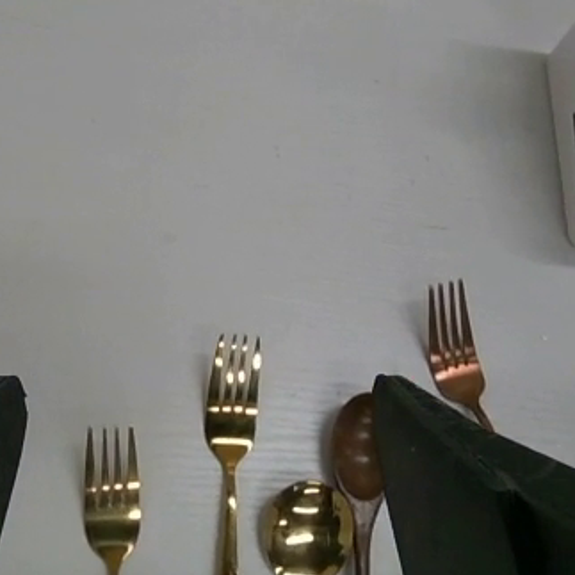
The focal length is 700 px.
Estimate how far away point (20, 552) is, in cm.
29.1
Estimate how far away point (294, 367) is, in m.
0.341
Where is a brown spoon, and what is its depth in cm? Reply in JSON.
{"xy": [351, 442], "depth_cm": 31.9}
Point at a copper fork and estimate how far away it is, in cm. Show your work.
Position in the image: (454, 365)
Opposite edges: (429, 365), (476, 354)
Size in the image = sqrt((476 - 429)^2 + (365 - 354)^2) = 48 px
Physical size: about 2.5 cm
Depth = focal length * physical size / size in the image = 700 * 2.5 / 48 = 36.5 cm
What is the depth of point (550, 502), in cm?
7.8
